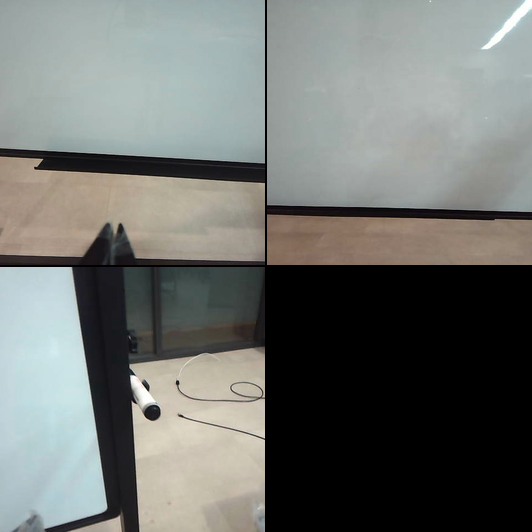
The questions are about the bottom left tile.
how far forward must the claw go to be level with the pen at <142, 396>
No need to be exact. Along where the gripper points, the separation between its tips and the pen at <142, 396> is 16 cm.
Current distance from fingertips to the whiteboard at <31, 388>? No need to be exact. The whiteboard at <31, 388> sits 20 cm from the gripper's fingertips.
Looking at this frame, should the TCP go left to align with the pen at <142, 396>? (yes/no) Yes.
